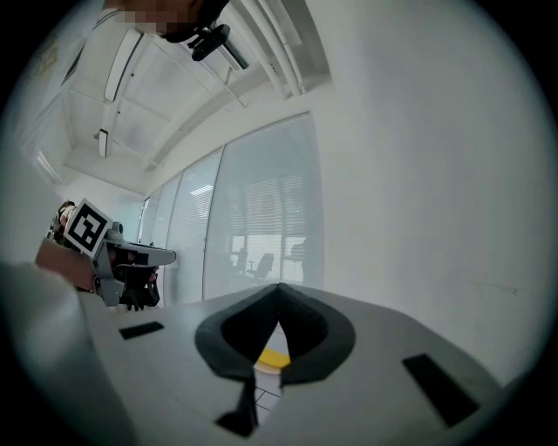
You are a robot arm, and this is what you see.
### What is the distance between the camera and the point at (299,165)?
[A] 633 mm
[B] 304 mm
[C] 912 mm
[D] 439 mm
[C] 912 mm

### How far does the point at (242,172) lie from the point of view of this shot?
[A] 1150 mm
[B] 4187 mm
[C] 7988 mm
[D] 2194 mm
[A] 1150 mm

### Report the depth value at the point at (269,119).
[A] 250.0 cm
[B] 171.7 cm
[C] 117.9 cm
[C] 117.9 cm

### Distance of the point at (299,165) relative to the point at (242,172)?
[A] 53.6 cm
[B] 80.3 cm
[A] 53.6 cm

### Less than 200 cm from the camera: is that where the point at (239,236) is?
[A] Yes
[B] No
[A] Yes

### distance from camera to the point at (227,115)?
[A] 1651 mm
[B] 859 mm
[A] 1651 mm

